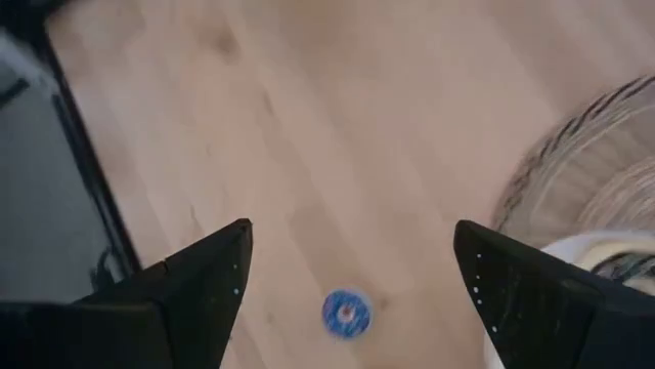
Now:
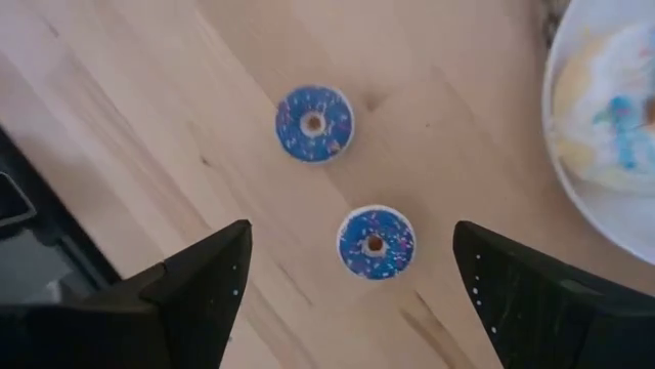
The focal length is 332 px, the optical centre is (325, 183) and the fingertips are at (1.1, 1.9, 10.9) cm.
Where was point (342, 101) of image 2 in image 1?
[366, 307]
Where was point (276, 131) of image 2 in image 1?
[322, 313]
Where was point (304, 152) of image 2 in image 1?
[338, 329]
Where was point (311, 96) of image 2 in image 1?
[347, 298]
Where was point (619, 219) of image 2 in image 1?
out of view
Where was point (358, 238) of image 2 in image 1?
out of view
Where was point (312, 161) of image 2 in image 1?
[342, 337]
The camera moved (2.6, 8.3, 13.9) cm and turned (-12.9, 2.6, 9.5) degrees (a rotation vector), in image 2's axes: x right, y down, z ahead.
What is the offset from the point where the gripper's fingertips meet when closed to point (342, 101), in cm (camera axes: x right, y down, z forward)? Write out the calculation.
Same point in image 1: (366, 307)
Lens distortion: small
With the camera's turn undone = (366, 307) rotated by (12.9, -2.6, -9.5) degrees = (362, 220)
Shift in y = 220 − 101 = 119 px
Pixels from centre = 220 − 183 = 37 px
Depth = (focal length × move down − pixels from centre × move ahead) / shift = (332 × 8.3 − 37 × 13.9) / 119 = (2755.6 − 514.3) / 119 = 2241.3 / 119 = 18.8 cm
Right of the camera = (x − centre x) × depth / focal length = (342 − 325) × 18.8 / 332 = 1.0 cm
Down from the camera = (y − centre y) × depth / focal length = (101 − 183) × 18.8 / 332 = -4.6 cm
From the fingertips = (right, down, depth) − fingertips = (1.0, -4.6, 18.8) − (1.1, 1.9, 10.9) = (-0.1, -6.5, 7.9) cm
Between the fingers? no
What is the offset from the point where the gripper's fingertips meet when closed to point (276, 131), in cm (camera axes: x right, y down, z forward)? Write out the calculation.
Same point in image 1: (322, 313)
Lens distortion: small
With the camera's turn undone = (322, 313) rotated by (12.9, -2.6, -9.5) degrees = (322, 233)
Shift in y = 233 − 131 = 102 px
Pixels from centre = 233 − 183 = 50 px
Depth = (focal length × move down − pixels from centre × move ahead) / shift = (332 × 8.3 − 50 × 13.9) / 102 = (2755.6 − 695) / 102 = 2060.6 / 102 = 20.2 cm
Right of the camera = (x − centre x) × depth / focal length = (276 − 325) × 20.2 / 332 = -3.0 cm
Down from the camera = (y − centre y) × depth / focal length = (131 − 183) × 20.2 / 332 = -3.2 cm
From the fingertips = (right, down, depth) − fingertips = (-3.0, -3.2, 20.2) − (1.1, 1.9, 10.9) = (-4.1, -5.1, 9.3) cm
Between the fingers? no
